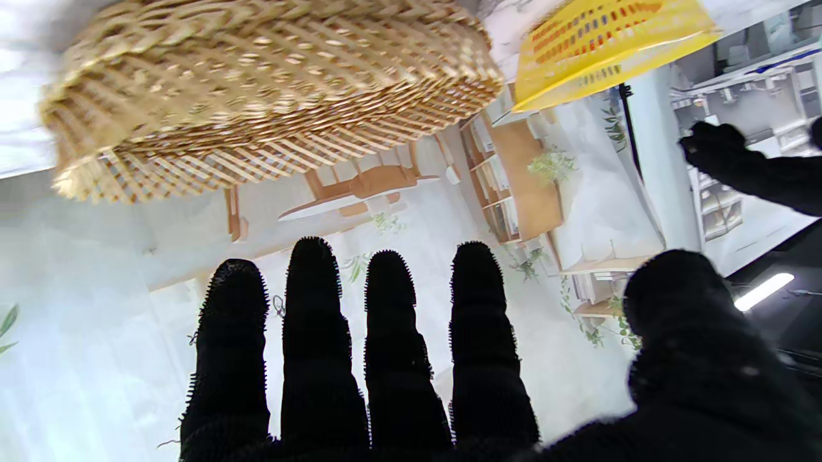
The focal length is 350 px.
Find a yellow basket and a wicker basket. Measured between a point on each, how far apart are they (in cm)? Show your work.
Yellow basket: pixel (603, 40), depth: about 28.7 cm
Wicker basket: pixel (218, 94), depth: about 15.3 cm
Gap across the image: about 26.6 cm
Depth gap = 28.7 - 15.3 = 13.4 cm
Straight-line distance = sqrt(gap across the image^2 + depth gap^2) = sqrt(26.6^2 + 13.4^2) = 29.8 cm
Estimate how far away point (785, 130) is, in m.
2.219
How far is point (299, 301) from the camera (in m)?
0.107
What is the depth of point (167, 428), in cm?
53.4
